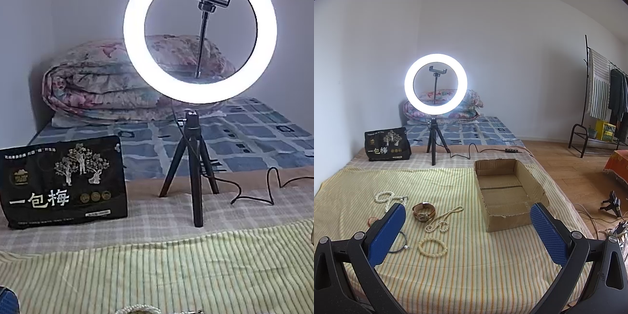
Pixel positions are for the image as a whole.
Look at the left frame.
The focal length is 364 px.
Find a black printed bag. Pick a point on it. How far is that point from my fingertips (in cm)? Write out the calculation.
Where the fingertips would meet: pixel (163, 284), depth ≈ 13.1 cm
Black printed bag: pixel (62, 183), depth ≈ 63.1 cm
Forward = object depth - fingertip depth = 63.1 - 13.1 = 50.0 cm
Right of the fingertips ≈ -18.1 cm
Down from the fingertips ≈ -4.6 cm
Straight-line distance = √(forward² + right² + down²) = √(50.0² + (-18.1)² + (-4.6)²) = 53.4 cm
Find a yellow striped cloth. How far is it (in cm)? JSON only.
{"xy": [75, 288], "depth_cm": 47.8}
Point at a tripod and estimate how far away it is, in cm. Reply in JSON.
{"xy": [194, 142], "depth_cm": 64.9}
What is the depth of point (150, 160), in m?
0.966
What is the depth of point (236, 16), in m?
1.685
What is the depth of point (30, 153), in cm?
61.3
